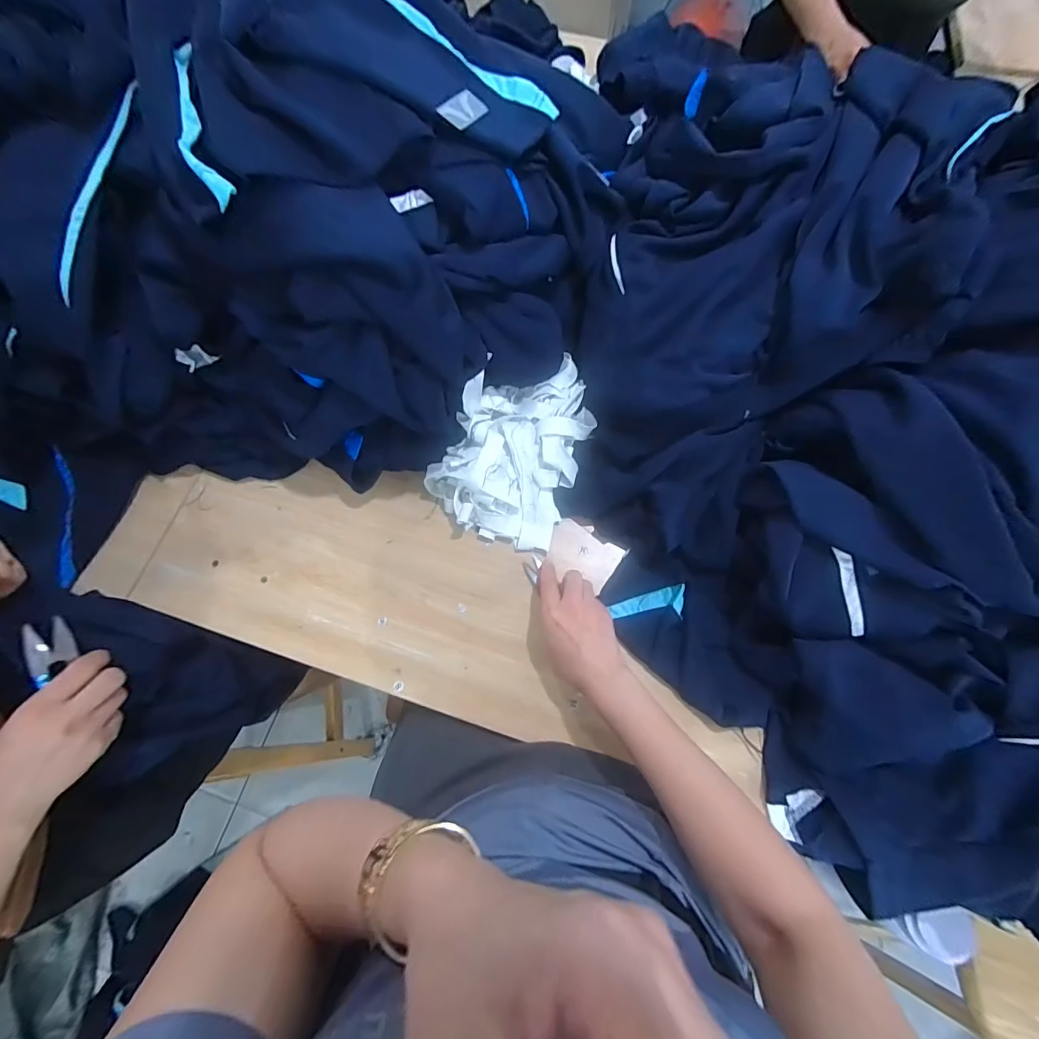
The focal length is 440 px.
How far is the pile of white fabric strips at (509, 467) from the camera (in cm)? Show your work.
Opposite edges: (569, 355), (489, 540)
Actual size ≈ 24.9 cm
Size in pixels = sqrt((569 - 489)^2 + (540 - 355)^2) = 202 px
Distance from the camera = focal length * actual size / size in pixels = 440 * 24.9 / 202 = 54.2 cm
